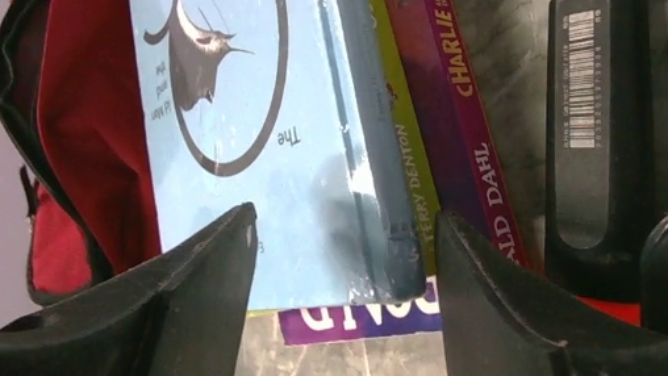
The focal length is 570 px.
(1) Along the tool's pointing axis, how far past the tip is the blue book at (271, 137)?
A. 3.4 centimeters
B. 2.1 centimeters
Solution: A.
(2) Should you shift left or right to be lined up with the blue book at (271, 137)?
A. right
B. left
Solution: B.
